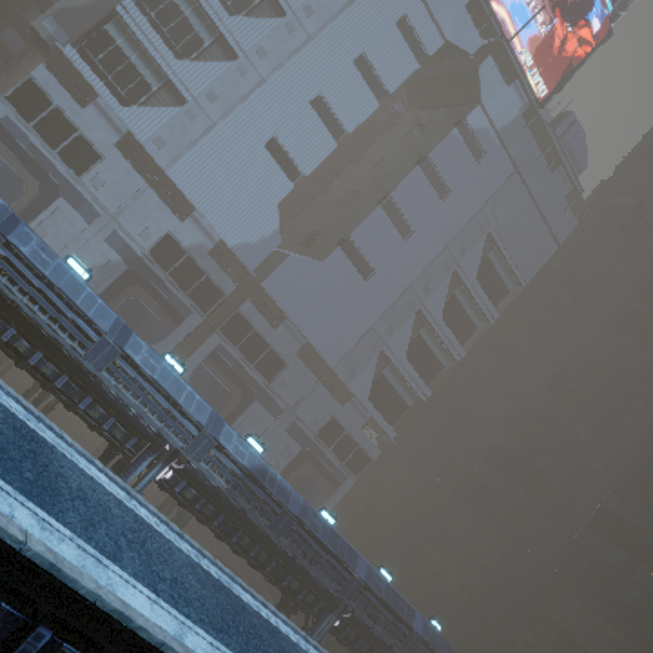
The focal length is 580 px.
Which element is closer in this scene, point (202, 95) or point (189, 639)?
point (189, 639)

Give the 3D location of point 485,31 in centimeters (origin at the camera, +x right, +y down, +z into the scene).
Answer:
(1647, -3110, 5976)

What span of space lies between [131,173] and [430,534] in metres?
47.4

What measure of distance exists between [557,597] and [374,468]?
80.6 feet

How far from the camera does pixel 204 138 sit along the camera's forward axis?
4661cm

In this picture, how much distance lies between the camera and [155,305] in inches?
1898

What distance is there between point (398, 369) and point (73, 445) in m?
53.6

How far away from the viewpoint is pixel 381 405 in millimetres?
64600

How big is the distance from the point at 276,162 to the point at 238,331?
15.8 m

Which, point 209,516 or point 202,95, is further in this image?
point 202,95

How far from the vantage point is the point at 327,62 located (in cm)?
5056

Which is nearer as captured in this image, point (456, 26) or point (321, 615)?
point (321, 615)

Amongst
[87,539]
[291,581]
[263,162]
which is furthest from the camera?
[263,162]

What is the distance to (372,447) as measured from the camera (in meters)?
64.7

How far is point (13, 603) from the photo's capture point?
25.4 ft

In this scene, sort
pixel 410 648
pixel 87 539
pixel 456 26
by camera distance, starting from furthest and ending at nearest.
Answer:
pixel 456 26
pixel 410 648
pixel 87 539

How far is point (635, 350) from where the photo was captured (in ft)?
220

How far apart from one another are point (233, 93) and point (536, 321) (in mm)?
44986

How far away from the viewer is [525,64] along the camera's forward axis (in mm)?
62155

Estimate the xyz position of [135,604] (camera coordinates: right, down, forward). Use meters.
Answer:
(-2.70, 3.79, 8.33)

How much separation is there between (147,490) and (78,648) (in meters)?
67.6

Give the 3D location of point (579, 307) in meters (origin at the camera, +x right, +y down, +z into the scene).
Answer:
(30.18, -2.91, 75.00)

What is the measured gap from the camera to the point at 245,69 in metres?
46.9
